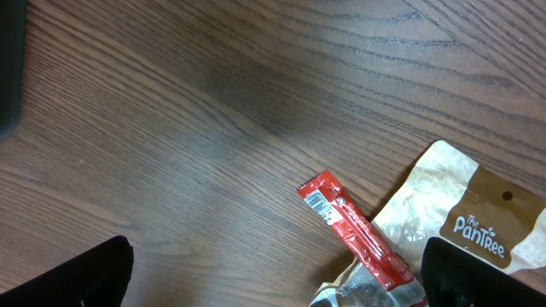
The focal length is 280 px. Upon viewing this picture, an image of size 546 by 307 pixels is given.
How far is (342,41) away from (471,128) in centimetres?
12.1

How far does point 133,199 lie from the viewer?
264mm

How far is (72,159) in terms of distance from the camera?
0.820ft

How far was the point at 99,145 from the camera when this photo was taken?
9.49 inches

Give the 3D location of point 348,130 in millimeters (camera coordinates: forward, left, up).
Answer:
(219, -58, 18)

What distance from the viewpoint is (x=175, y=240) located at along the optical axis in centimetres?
28.4

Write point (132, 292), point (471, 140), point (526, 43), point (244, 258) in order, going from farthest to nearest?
point (132, 292) → point (244, 258) → point (471, 140) → point (526, 43)

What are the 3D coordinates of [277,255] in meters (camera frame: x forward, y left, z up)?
(0.282, -0.003, -0.103)

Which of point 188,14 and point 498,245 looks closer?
point 188,14

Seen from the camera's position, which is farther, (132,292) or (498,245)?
(132,292)

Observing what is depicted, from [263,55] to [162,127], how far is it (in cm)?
10.3

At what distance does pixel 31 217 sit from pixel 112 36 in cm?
21.9

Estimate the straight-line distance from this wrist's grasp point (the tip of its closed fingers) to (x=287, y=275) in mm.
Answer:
221

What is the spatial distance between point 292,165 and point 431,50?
13.2cm

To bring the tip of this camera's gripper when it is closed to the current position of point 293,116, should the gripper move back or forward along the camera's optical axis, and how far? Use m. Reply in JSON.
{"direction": "forward", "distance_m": 0.122}

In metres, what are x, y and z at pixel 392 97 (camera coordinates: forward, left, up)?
(0.205, -0.087, 0.042)

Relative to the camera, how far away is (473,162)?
0.222m

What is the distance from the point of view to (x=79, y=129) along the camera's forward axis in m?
0.235

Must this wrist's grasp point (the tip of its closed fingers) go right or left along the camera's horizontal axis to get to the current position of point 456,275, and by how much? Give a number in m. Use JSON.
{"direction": "right", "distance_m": 0.049}

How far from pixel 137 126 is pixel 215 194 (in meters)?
0.088

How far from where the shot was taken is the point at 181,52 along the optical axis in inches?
7.93

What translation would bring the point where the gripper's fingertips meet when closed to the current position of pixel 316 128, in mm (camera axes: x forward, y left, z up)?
(125, -35, 54)

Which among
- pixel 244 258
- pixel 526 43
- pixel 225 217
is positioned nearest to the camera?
pixel 526 43

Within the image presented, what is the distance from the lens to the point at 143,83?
0.213 meters

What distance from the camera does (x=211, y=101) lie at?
216 mm

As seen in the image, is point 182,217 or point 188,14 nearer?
point 188,14

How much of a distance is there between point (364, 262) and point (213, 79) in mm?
204
